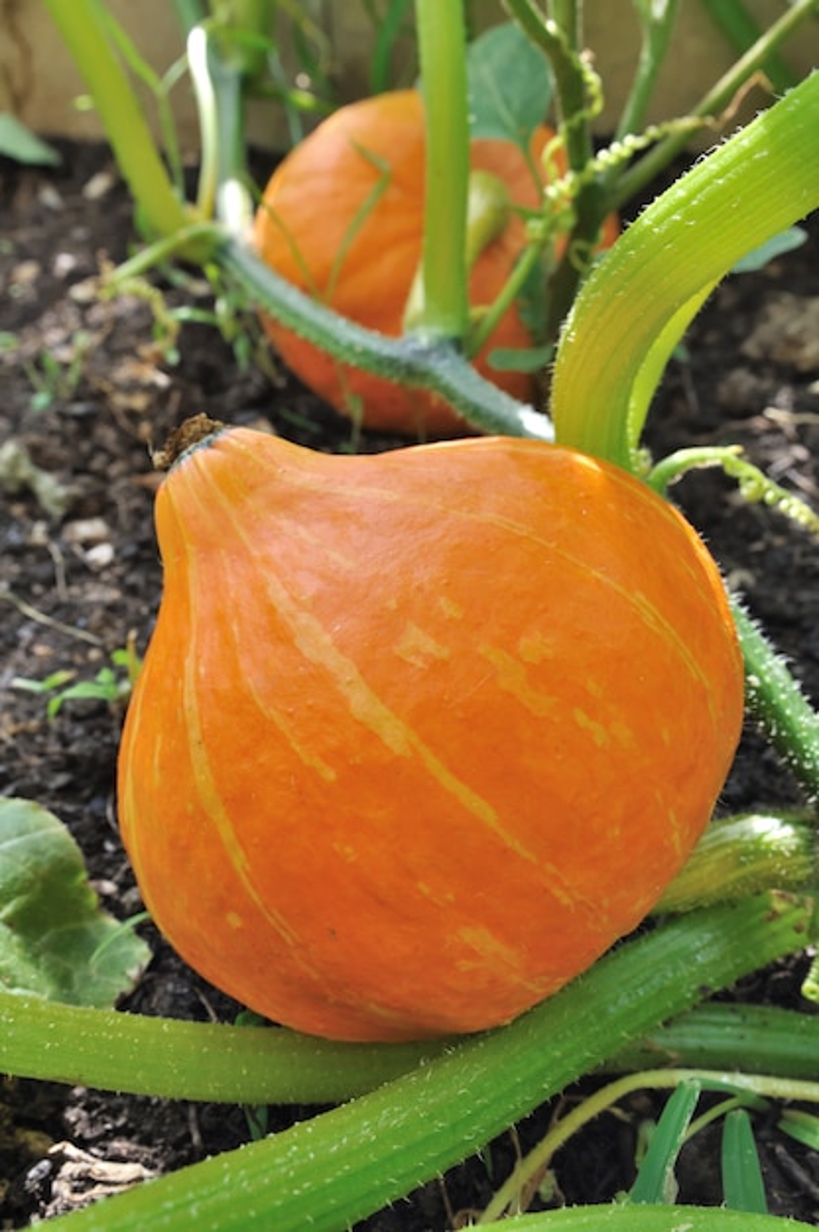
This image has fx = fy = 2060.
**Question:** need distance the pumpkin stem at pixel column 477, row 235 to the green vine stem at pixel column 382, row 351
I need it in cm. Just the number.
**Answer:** 10.2

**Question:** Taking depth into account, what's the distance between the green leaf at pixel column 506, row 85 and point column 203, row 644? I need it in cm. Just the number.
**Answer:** 35.9

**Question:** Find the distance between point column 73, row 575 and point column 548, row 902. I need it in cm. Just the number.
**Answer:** 33.3

